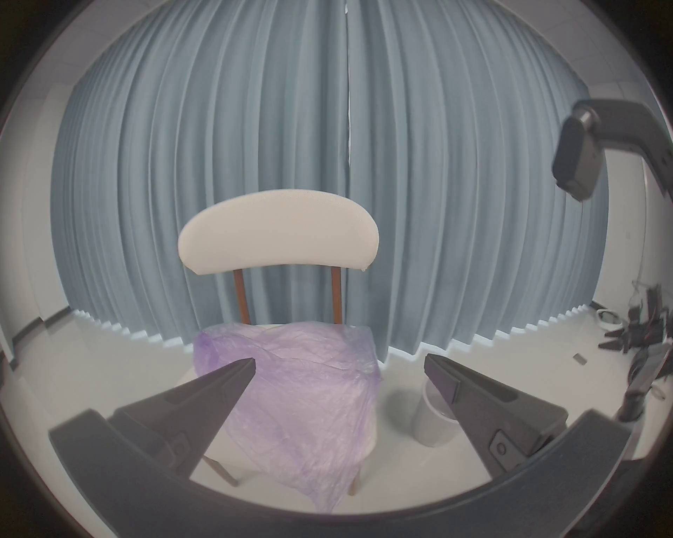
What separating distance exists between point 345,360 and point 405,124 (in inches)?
31.99

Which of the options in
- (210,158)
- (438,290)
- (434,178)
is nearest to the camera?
(210,158)

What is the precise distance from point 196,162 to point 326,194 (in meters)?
0.604

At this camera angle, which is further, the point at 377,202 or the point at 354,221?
the point at 377,202

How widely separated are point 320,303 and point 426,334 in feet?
2.078

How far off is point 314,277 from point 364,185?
42.6 cm

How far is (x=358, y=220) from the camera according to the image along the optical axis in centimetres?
38.1

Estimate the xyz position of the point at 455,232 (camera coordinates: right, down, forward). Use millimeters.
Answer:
(540, -172, 726)

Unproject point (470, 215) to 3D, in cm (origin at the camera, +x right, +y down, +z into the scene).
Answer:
(58.4, -24.0, 66.8)

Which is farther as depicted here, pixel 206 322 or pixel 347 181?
pixel 206 322

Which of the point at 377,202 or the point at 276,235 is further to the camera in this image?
the point at 377,202

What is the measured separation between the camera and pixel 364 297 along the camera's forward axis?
0.825 m

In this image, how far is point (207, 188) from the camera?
1.775 feet

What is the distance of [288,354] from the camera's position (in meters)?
0.387

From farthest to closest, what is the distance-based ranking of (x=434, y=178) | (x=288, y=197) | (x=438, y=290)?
(x=438, y=290) → (x=434, y=178) → (x=288, y=197)

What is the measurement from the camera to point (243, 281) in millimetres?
512

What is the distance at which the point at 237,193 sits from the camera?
60.7 centimetres

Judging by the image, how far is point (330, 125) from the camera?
21.16 inches

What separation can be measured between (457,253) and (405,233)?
27.3 centimetres

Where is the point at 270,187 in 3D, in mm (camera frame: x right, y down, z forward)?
(-245, -301, 607)

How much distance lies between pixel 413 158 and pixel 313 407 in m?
0.846

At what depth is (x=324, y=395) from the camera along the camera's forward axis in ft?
0.906

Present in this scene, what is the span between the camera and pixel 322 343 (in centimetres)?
42.3
